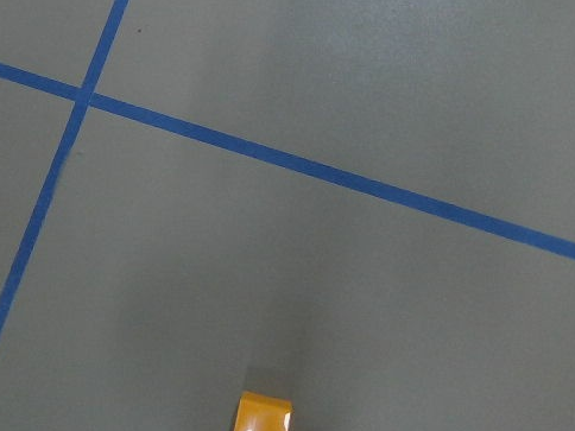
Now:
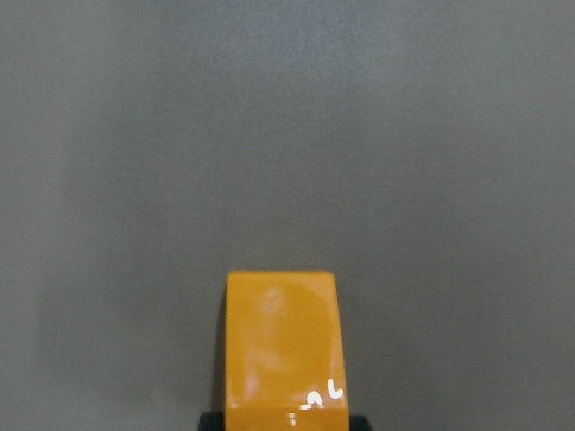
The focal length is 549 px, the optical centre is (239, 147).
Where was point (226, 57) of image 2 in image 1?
[252, 271]
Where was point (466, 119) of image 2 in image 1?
[375, 329]
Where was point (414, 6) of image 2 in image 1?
[359, 259]
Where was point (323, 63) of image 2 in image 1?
[304, 283]
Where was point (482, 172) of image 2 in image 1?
[379, 360]
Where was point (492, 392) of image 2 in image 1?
out of view
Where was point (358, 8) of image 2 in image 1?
[328, 255]
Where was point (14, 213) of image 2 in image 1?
[132, 336]
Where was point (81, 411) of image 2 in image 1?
out of view
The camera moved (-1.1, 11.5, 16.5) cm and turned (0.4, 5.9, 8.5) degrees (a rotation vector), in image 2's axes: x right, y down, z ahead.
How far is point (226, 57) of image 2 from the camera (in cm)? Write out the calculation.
Match in image 1: (252, 271)
Lens distortion: small
Corrected for the turn = (252, 271) rotated by (-0.4, -5.9, -8.5) degrees = (214, 276)
Shift in y = 276 − 57 = 219 px
Pixels from centre = 276 − 147 = 129 px
Depth = (focal length × move down − pixels from centre × move ahead) ÷ shift = (549 × 11.5 − 129 × 16.5) ÷ 219 = (6313.5 − 2128.5) ÷ 219 = 4185 ÷ 219 = 19.1 cm
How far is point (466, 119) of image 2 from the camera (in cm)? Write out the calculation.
Match in image 1: (375, 329)
Lens distortion: small
Corrected for the turn = (375, 329) rotated by (-0.4, -5.9, -8.5) degrees = (342, 312)
Shift in y = 312 − 119 = 193 px
Pixels from centre = 312 − 147 = 165 px
Depth = (focal length × move down − pixels from centre × move ahead) ÷ shift = (549 × 11.5 − 165 × 16.5) ÷ 193 = (6313.5 − 2722.5) ÷ 193 = 3591 ÷ 193 = 18.6 cm
